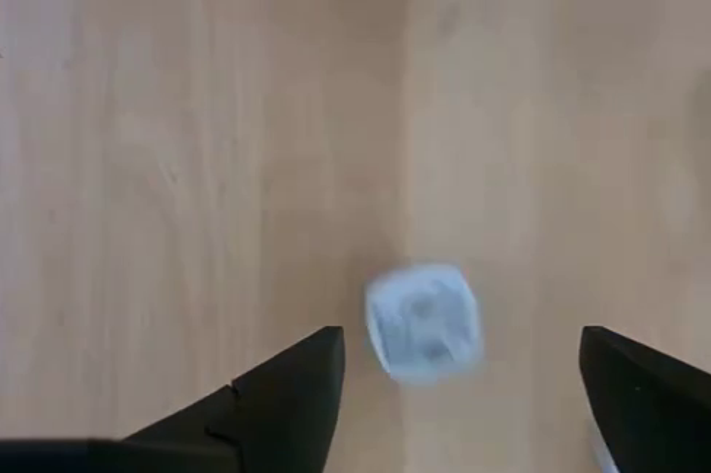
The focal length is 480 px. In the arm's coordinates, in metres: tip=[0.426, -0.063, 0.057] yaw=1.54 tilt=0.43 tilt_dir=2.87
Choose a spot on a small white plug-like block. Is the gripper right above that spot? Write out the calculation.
Small white plug-like block: at (424, 323)
Going straight down, the gripper lands at: (455, 343)
Gap right in the picture ≈ -0.008 m
Gap up in the picture ≈ 0.005 m
Picture right, in the arm's axes = (cos(yaw), sin(yaw)) = (cos(1.54), sin(1.54)) = (0.031, 1.000)
Picture up, in the arm's axes = (-sin(yaw), cos(yaw)) = (-1.000, 0.031)
Move = gap right * picture right + gap up * picture up = -0.008 * (0.031, 1.000) + 0.005 * (-1.000, 0.031) = (-0.005, -0.008) m
Target = tip + move = (0.426, -0.063) + (-0.005, -0.008) = (0.421, -0.071) m
Distance to move = sqrt((-0.005)^2 + (-0.008)^2) = 0.009 m
Lined up (within 0.02 m)? 0.009 < 0.02, so yes
